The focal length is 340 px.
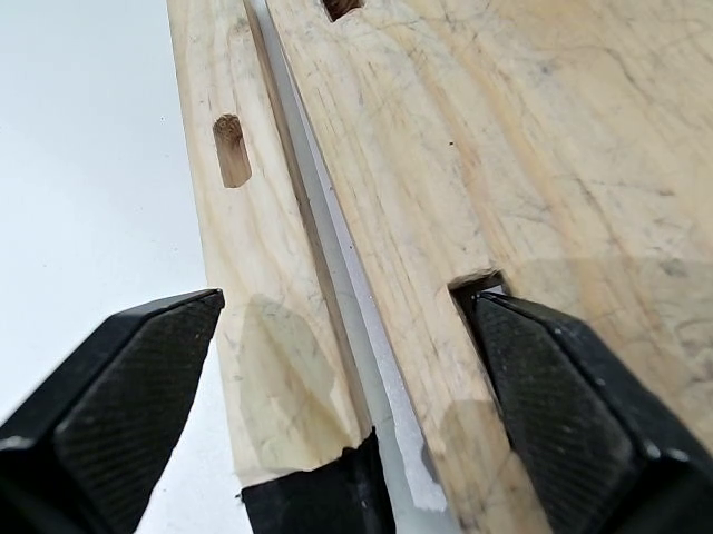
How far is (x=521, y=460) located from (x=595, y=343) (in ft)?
0.104

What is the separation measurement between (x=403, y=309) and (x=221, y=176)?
0.278 feet

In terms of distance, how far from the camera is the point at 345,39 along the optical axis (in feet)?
0.427

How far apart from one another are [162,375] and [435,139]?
10.2 centimetres

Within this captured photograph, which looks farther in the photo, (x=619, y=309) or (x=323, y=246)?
(x=323, y=246)

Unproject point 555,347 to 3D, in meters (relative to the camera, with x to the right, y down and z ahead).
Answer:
(0.037, 0.012, 0.064)

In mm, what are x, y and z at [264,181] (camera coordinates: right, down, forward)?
(-34, -37, 122)

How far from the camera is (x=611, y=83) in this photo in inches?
4.02

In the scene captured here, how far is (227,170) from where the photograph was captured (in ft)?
0.424

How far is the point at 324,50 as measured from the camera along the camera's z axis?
0.428ft

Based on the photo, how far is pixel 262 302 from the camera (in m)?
0.109

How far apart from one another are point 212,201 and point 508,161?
0.335ft

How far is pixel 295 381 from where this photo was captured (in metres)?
0.099

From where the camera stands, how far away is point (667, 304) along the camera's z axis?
84 millimetres

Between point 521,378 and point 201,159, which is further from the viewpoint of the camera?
point 201,159

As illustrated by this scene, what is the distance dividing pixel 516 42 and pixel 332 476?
0.487ft

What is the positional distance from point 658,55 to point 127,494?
7.09 inches

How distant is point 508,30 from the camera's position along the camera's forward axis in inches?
4.59

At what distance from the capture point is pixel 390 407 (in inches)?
4.70

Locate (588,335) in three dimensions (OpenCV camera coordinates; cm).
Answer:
(4.4, 1.0, 6.5)

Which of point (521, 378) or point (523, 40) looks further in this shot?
point (523, 40)
